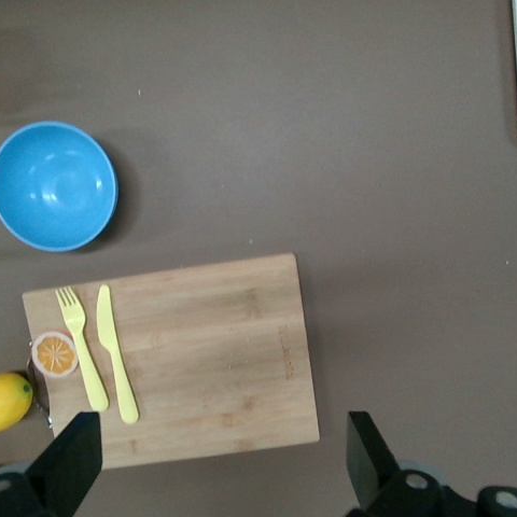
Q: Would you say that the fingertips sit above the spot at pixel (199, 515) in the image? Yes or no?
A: Yes.
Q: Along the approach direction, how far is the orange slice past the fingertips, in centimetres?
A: 33.3 centimetres.
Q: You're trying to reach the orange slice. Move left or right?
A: Left.
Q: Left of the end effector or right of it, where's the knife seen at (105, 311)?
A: Left.
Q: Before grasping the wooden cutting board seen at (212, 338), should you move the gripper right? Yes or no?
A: No.
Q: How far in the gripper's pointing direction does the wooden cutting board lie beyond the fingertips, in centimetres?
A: 33.4 centimetres.
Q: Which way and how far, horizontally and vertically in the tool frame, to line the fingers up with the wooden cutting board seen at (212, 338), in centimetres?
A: Left 3.6 centimetres / down 5.8 centimetres.
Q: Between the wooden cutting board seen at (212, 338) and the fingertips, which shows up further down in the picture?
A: The fingertips.
